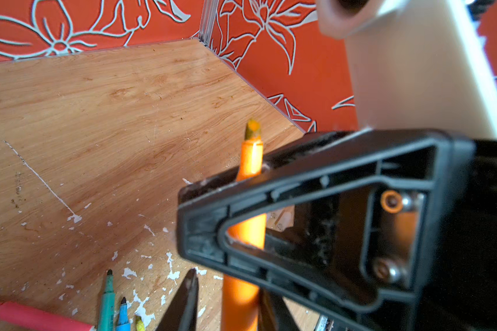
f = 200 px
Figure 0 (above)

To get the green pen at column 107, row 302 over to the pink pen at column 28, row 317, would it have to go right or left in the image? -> left
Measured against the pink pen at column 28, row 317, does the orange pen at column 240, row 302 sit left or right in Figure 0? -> right
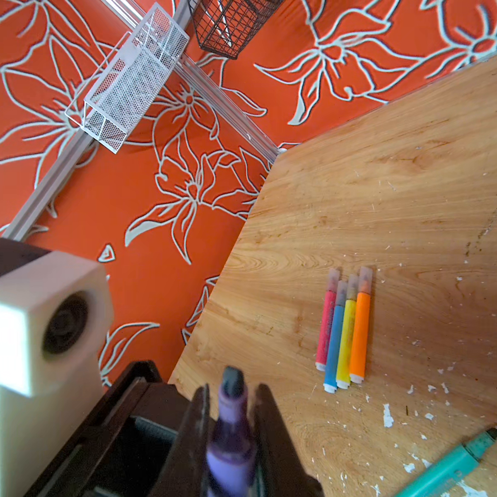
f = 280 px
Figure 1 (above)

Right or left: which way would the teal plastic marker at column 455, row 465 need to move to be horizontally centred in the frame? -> left
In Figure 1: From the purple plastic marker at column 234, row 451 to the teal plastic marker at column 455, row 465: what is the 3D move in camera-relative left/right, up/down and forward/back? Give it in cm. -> 17.0 cm right, 11.4 cm down and 14.7 cm forward
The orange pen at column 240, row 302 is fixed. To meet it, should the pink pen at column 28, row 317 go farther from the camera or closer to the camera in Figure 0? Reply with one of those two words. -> closer
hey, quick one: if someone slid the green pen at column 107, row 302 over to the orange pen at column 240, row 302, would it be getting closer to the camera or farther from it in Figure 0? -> closer
